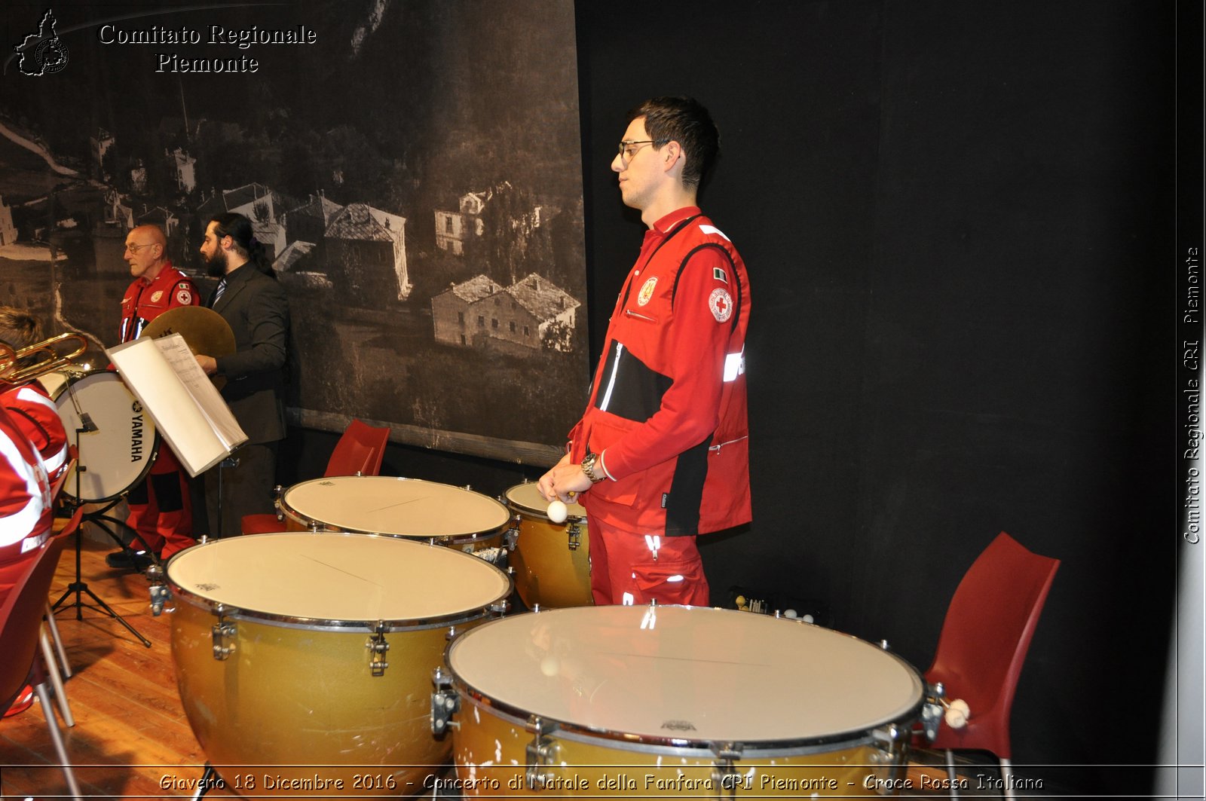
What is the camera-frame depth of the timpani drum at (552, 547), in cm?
282.8
